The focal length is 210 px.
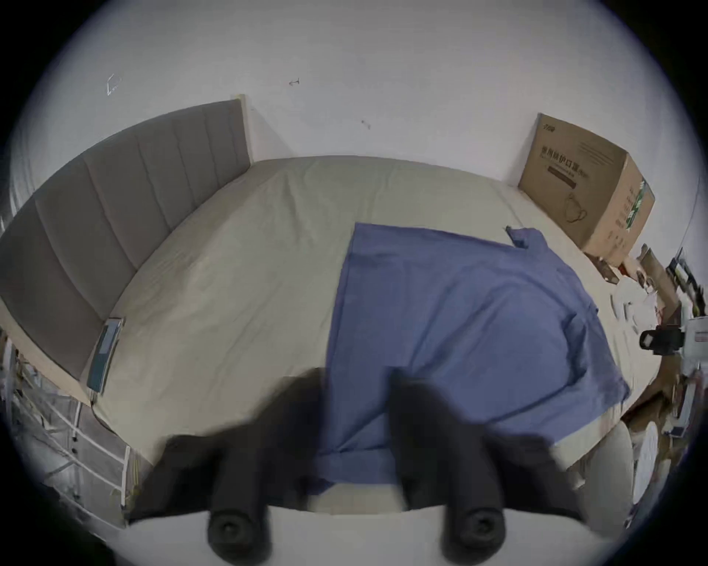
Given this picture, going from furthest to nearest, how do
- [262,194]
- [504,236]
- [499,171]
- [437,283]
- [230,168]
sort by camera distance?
[499,171]
[230,168]
[262,194]
[504,236]
[437,283]

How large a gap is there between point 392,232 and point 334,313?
233 millimetres

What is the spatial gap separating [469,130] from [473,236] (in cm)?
76.3

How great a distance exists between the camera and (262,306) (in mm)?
298

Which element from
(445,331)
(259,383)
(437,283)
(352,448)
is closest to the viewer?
(352,448)

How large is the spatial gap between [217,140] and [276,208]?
1.587 ft

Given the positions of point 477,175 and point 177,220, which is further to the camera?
point 477,175

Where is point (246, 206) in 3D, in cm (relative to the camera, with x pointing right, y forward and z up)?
(-30.8, 52.6, 22.4)

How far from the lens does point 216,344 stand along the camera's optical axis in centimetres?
24.8

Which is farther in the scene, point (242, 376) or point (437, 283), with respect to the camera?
point (437, 283)

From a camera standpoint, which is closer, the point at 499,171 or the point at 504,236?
the point at 504,236

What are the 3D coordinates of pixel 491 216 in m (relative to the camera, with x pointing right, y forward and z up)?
(0.427, 0.544, 0.210)

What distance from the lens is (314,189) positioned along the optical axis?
0.588m

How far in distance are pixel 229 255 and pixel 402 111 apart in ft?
3.100

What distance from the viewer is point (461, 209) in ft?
1.813

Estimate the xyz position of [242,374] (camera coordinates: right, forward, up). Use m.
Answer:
(-0.140, 0.224, -0.114)

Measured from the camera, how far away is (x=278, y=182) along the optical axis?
0.647 metres

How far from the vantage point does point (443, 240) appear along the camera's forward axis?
421mm

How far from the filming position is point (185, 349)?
23.5 centimetres

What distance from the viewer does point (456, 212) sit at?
53.4 centimetres

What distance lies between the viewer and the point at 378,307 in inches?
11.90

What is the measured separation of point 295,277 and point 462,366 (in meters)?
0.286

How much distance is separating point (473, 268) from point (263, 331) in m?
0.377
